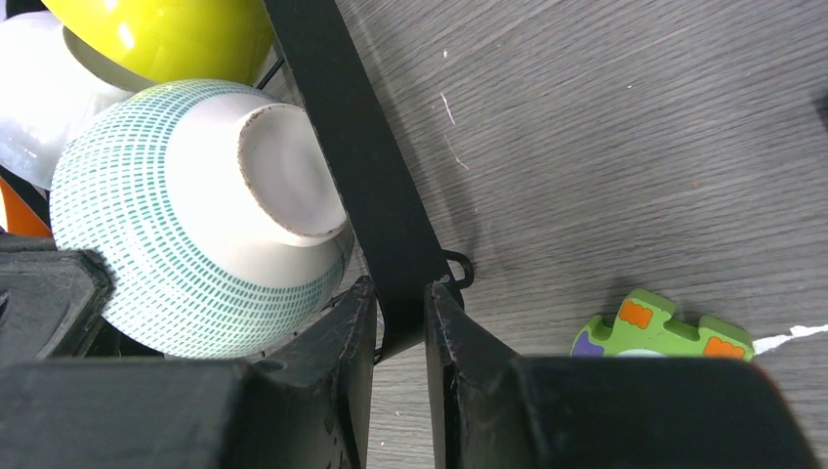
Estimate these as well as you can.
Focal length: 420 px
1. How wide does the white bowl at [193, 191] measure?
Best guess: 74 millimeters.
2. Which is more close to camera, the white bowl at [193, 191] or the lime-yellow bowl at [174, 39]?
The white bowl is nearer the lens.
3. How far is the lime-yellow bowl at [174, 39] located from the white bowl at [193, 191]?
Estimated: 86 millimeters.
